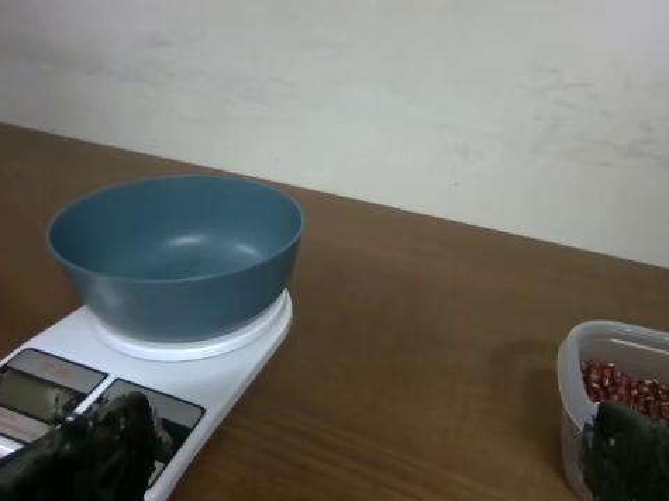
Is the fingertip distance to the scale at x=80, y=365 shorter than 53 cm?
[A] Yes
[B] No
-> [A] Yes
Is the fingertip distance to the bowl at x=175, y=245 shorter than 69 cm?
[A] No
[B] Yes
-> [B] Yes
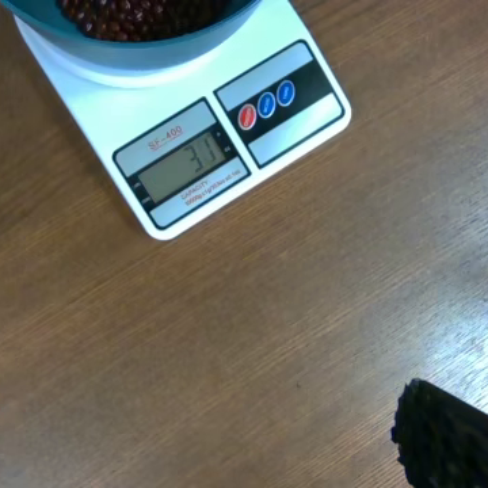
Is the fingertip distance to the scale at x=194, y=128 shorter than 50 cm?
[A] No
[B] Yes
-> [B] Yes
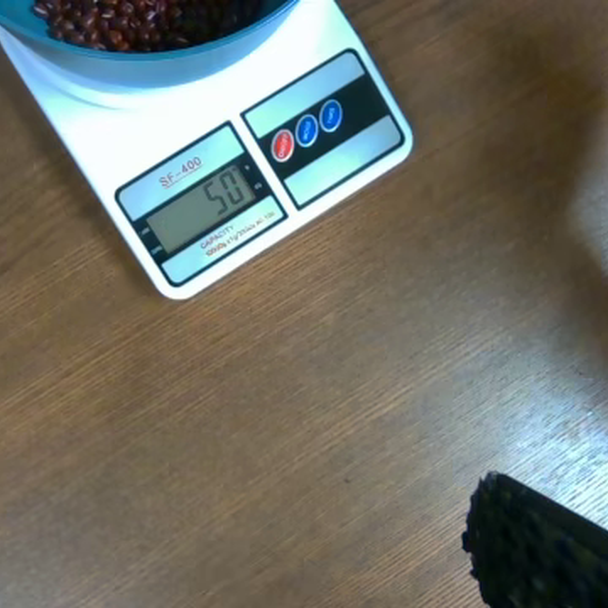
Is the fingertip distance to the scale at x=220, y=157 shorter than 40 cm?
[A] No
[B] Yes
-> [B] Yes
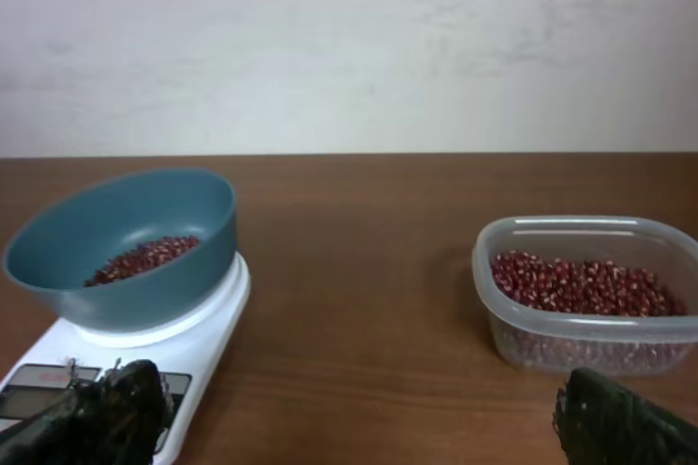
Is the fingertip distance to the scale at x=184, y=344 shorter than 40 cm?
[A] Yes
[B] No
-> [A] Yes
